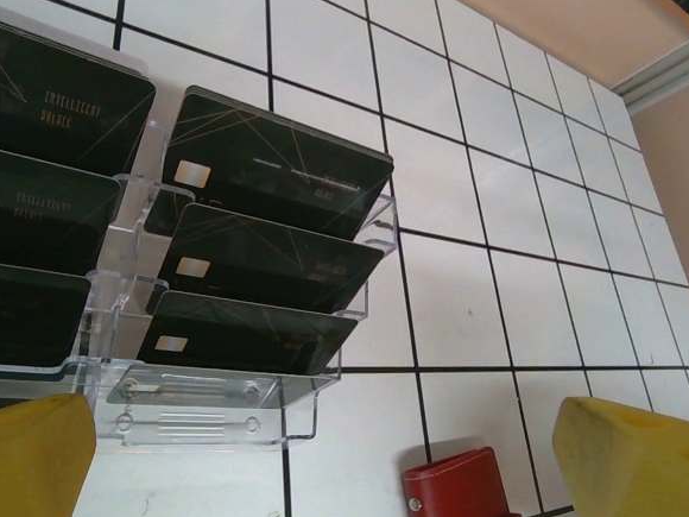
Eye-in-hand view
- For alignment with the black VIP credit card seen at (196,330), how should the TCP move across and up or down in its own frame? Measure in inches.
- Left 1.9 inches, down 1.5 inches
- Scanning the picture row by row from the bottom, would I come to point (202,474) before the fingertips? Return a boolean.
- True
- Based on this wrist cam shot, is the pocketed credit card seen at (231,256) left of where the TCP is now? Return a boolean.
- True
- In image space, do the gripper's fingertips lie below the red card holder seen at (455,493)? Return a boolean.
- False
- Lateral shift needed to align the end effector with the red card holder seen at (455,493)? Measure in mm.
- Right 77 millimetres
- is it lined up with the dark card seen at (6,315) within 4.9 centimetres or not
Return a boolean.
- False
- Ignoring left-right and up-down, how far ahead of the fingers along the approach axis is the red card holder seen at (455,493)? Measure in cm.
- 10.9 centimetres
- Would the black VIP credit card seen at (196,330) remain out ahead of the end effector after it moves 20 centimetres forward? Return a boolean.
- False
